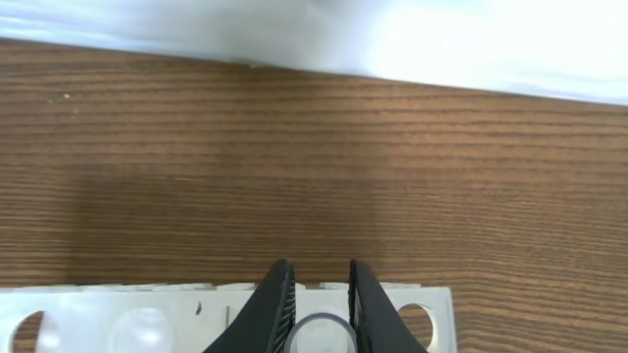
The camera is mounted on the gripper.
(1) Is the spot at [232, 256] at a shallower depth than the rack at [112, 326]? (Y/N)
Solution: N
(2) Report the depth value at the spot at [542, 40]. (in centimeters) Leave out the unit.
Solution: 21.3
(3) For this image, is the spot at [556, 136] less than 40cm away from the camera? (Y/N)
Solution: Y
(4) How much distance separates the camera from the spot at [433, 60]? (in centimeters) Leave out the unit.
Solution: 23.8
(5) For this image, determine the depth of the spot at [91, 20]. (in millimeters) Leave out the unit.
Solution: 217
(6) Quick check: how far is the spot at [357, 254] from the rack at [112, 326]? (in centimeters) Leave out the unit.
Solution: 13.9
